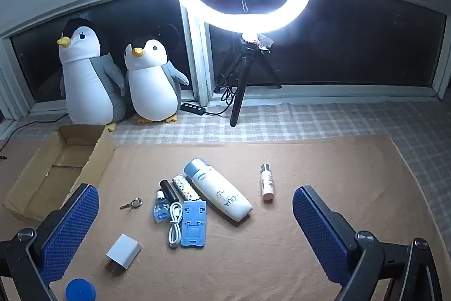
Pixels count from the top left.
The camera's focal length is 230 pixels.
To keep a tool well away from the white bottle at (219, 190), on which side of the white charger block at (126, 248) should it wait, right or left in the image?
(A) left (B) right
(A) left
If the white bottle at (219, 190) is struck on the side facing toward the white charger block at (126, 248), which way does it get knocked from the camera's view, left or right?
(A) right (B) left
(A) right
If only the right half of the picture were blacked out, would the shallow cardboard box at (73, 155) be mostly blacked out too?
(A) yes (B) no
(B) no
